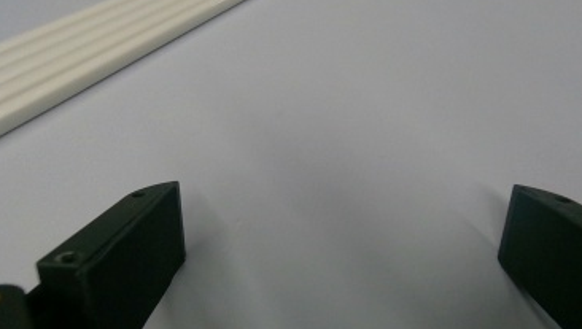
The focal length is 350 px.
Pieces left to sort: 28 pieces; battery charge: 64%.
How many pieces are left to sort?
There are 28 pieces left to sort.
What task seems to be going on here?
Unclear; perhaps approaching something to grasp
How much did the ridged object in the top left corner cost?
I can't tell its price from the photo.
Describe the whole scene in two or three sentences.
Two dark gripper fingers reach in from the lower left and lower right over a plain, pale grey-white surface. A cream-coloured object with long parallel ridges crosses the top left corner. The area between the fingers is empty apart from soft shadows.
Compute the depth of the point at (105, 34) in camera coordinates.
13.3 cm
